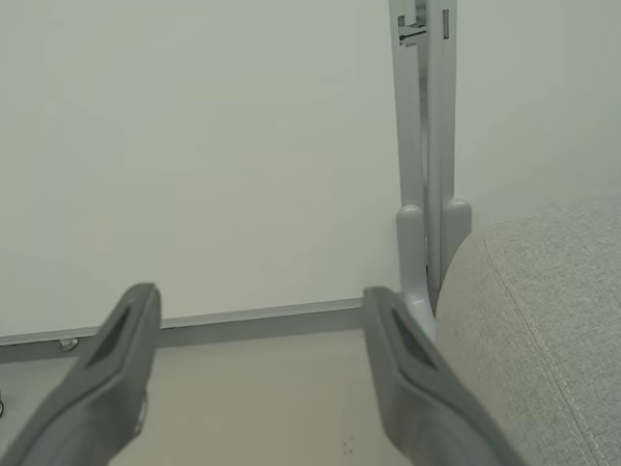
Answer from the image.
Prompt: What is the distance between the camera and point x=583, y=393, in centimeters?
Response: 32.2 cm

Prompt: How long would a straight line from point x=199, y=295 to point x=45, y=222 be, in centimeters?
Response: 28.9 cm

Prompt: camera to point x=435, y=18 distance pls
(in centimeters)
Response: 69.3 cm

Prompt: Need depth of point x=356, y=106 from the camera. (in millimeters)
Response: 739 mm

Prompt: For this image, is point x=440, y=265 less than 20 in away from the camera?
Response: nope

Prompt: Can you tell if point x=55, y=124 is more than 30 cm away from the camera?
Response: yep

